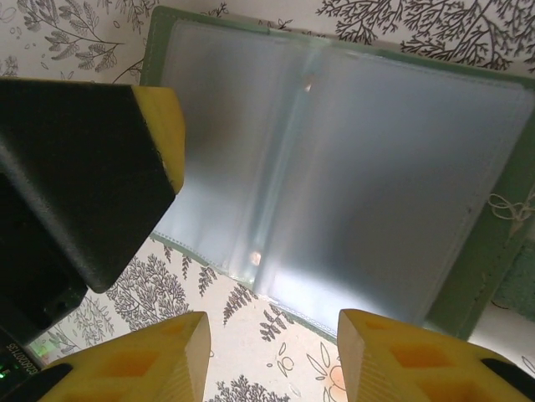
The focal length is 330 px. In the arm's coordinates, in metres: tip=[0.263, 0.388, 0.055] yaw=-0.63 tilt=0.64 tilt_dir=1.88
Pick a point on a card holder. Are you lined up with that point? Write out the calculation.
Card holder: pixel (359, 159)
Where the gripper would land if lowered vertically: (325, 283)
Offset right in the picture ≈ 0.013 m
Offset up in the picture ≈ 0.048 m
Picture right, in the arm's axes = (cos(yaw), sin(yaw)) = (cos(-0.63), sin(-0.63)) = (0.808, -0.589)
Picture up, in the arm's axes = (-sin(yaw), cos(yaw)) = (0.589, 0.808)
Move = offset right × picture right + offset up × picture up = 0.013 × (0.808, -0.589) + 0.048 × (0.589, 0.808) = (0.039, 0.031) m
New position = tip + move = (0.263, 0.388) + (0.039, 0.031) = (0.302, 0.419) m
Distance to move = √(0.039² + 0.031²) = 0.050 m
Lined up (within 0.02 m)? 0.050 ≥ 0.02, so no
